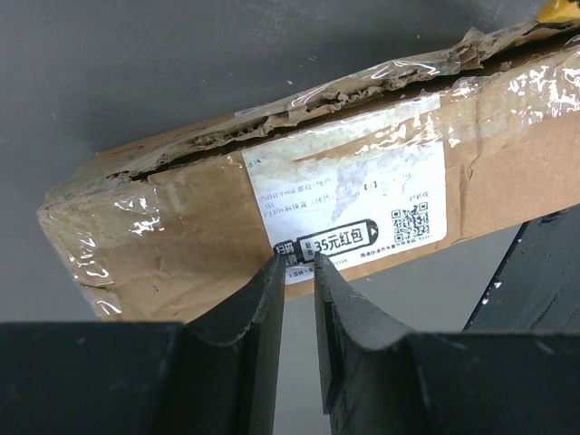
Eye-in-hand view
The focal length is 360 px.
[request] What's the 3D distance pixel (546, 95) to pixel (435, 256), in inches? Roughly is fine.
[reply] ~6 inches.
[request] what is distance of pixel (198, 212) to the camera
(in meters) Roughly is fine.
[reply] ~0.13 meters.
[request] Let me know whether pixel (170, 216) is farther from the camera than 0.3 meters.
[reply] No.
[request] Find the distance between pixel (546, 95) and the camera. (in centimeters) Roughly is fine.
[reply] ~13 centimeters.
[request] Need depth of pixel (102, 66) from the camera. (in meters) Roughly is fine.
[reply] ~0.17 meters.
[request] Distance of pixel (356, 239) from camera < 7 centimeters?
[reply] No.
